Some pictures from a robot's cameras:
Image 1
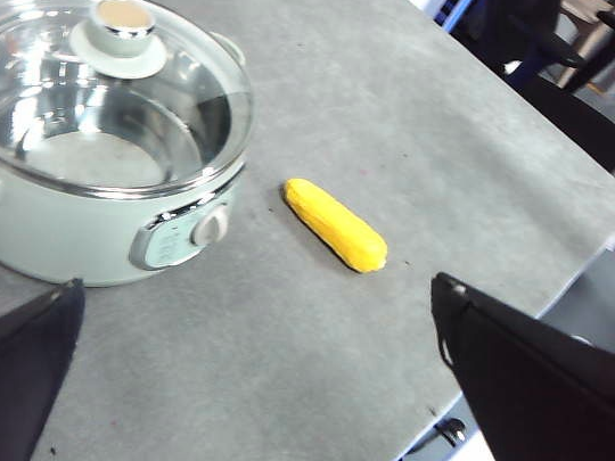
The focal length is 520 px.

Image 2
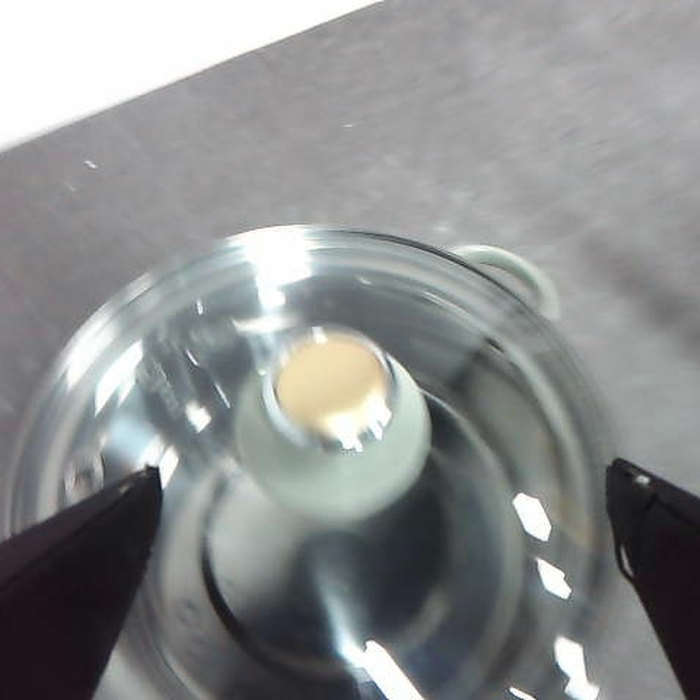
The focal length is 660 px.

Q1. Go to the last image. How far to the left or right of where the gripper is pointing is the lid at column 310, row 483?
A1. 0.027 m left

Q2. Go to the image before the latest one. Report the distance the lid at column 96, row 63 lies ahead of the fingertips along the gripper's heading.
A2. about 0.260 m

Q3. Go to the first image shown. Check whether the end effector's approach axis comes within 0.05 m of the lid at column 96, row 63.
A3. no

